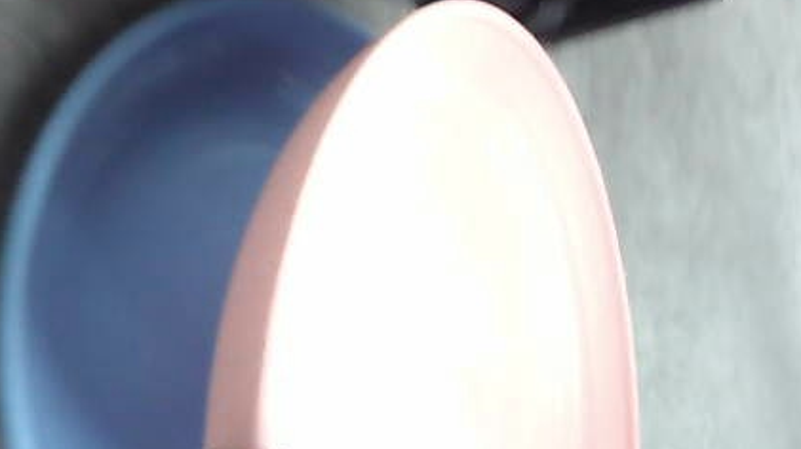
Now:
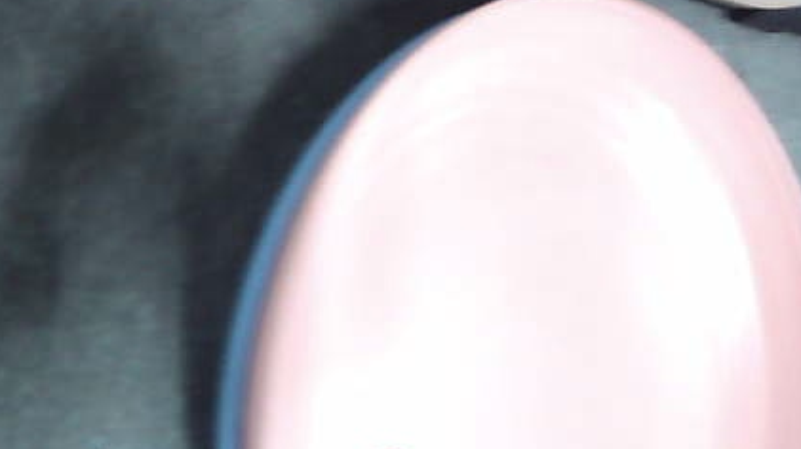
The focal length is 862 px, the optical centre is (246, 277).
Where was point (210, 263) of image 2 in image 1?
out of view
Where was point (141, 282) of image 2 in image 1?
out of view
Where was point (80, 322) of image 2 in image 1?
out of view
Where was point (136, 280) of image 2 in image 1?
out of view
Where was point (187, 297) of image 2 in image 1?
out of view
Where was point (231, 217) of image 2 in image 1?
out of view
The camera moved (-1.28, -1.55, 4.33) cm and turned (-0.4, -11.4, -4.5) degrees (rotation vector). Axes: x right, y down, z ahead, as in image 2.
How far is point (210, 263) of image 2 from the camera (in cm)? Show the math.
In image 1: out of view, so can't triangulate
Depth by eye ≈ 18.6 cm
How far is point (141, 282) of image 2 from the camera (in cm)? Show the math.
In image 1: out of view, so can't triangulate
Depth by eye ≈ 17.8 cm
